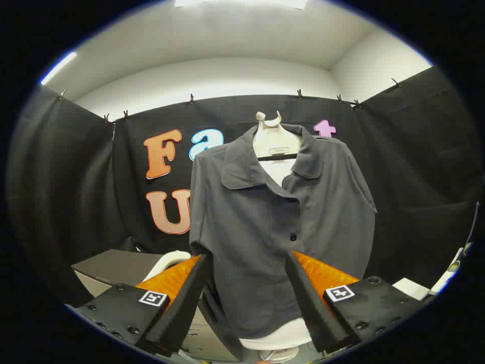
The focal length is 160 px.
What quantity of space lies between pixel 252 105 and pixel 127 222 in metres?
1.339

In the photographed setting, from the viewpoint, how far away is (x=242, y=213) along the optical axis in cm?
32.7

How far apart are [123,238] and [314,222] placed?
1.241 m

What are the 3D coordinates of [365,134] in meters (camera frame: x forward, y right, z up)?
(1.065, 1.087, 0.489)

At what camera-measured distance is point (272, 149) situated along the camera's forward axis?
368 mm

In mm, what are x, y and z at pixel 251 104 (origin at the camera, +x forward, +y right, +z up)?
(1045, 61, 640)

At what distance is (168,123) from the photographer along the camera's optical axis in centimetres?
100.2

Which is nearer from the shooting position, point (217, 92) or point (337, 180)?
point (337, 180)

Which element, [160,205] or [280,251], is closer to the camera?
[280,251]

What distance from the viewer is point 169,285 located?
3.11 inches

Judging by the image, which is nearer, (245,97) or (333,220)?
(333,220)

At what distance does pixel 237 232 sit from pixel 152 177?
90.1 centimetres

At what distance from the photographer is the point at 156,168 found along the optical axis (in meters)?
0.978

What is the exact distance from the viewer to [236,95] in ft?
3.466

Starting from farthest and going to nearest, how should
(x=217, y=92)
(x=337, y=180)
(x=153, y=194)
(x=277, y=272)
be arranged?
(x=217, y=92) > (x=153, y=194) > (x=337, y=180) > (x=277, y=272)

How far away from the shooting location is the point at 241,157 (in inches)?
13.76

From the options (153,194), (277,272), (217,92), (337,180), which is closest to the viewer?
(277,272)

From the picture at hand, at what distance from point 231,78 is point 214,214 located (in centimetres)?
145.7

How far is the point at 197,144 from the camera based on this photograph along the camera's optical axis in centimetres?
100.2

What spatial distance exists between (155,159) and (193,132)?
33.2 centimetres

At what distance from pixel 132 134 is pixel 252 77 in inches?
47.07

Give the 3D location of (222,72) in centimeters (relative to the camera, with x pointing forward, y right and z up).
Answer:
(120.8, -19.8, 121.0)

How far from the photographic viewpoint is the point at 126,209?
93.9 centimetres
